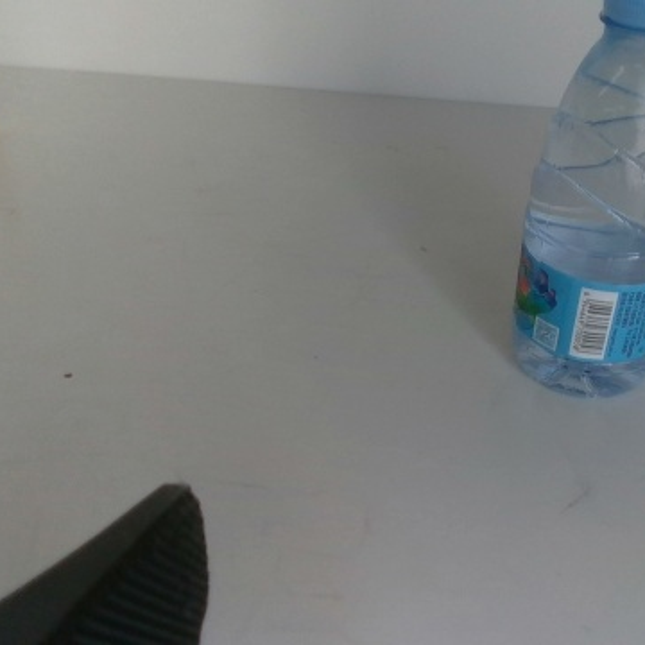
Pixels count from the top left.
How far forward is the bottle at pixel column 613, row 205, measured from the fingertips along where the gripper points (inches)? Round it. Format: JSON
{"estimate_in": 7}

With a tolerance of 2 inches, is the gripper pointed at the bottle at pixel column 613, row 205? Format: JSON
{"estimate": false}

